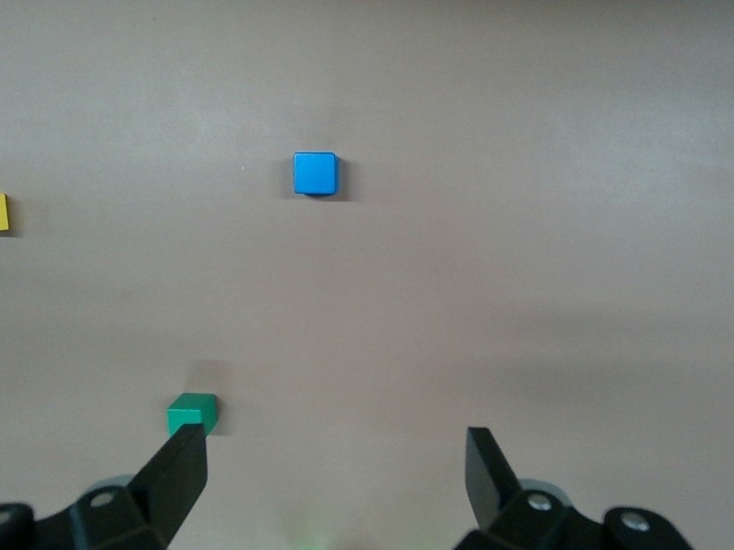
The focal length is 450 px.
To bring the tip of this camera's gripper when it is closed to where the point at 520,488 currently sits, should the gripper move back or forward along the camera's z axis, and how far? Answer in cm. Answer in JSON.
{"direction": "back", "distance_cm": 4.8}

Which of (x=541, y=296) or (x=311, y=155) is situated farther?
(x=541, y=296)

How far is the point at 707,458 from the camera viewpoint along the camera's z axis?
639 mm

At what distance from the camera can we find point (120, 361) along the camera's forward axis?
2.131ft

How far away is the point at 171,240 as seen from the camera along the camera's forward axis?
0.612 metres

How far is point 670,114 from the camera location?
1.822 ft

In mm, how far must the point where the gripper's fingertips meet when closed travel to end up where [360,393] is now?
491

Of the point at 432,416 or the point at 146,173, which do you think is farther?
the point at 432,416

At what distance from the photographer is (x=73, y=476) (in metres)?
0.687

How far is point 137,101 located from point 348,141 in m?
0.283

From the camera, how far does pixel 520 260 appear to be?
59.8 centimetres

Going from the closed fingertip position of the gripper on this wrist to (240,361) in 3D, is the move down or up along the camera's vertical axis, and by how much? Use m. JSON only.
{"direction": "down", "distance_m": 0.063}

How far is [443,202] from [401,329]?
184mm

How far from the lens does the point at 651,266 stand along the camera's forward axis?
1.942 feet

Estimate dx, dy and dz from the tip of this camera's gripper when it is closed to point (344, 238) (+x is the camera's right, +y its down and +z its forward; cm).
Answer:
(-2.3, -11.1, 43.8)

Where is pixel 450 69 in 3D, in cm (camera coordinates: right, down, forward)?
(10.1, -26.2, 55.6)

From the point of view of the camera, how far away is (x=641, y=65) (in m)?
0.546

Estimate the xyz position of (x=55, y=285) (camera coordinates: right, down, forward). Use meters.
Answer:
(-0.451, 0.013, 0.631)

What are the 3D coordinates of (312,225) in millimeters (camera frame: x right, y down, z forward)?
(-78, -70, 600)

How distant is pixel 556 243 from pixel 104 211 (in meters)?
0.618

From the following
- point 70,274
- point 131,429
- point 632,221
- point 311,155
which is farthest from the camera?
point 131,429

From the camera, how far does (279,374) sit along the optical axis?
64.3cm

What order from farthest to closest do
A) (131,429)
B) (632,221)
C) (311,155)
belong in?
(131,429) → (632,221) → (311,155)

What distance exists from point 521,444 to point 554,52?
535mm

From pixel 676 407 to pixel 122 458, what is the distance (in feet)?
2.711

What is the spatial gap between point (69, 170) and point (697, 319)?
2.897 ft

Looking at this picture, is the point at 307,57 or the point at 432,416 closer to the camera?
the point at 307,57
